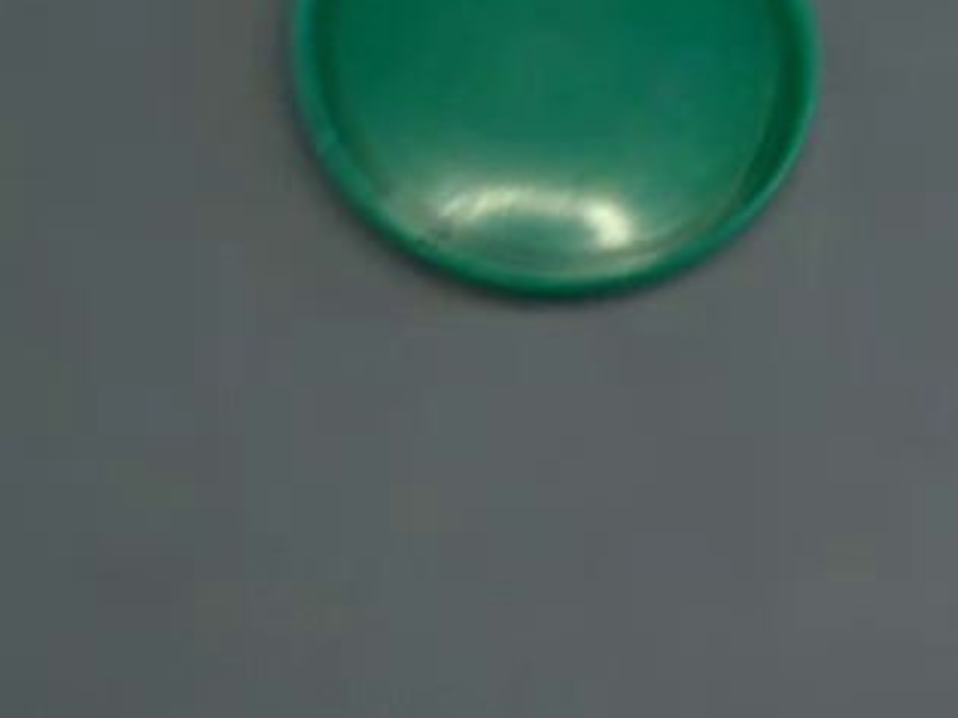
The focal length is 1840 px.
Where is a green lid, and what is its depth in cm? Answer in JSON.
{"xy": [555, 50], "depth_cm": 31.9}
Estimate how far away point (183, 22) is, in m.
0.316
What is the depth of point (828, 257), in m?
0.313
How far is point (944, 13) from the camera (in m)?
0.331
